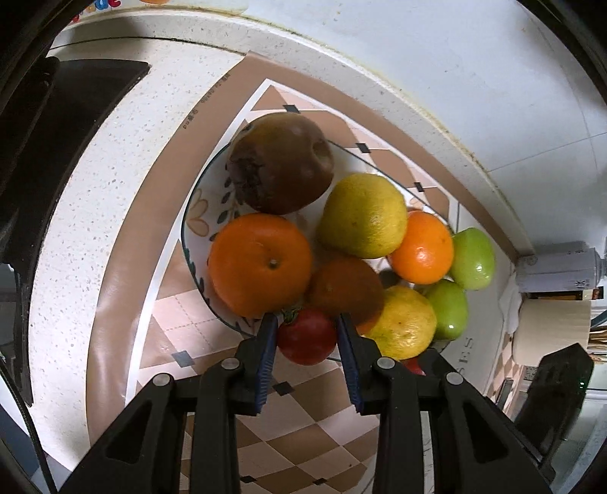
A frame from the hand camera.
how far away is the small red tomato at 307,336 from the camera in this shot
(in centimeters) 11.2 cm
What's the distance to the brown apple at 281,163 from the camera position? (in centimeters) 11.4 cm
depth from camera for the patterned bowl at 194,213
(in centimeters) 13.5 cm
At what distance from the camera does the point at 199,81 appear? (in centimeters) 16.4 cm
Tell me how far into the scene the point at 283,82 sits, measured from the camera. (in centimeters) 19.4 cm
